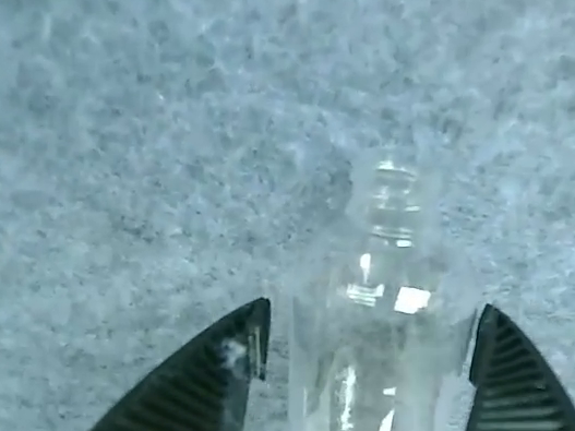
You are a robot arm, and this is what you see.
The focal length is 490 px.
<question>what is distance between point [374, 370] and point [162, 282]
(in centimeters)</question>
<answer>I get 6.5 cm.</answer>
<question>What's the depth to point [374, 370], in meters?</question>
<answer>Somewhere near 0.137 m.</answer>
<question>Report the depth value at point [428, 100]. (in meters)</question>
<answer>Depth: 0.109 m.</answer>
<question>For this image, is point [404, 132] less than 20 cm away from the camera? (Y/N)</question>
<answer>Y</answer>
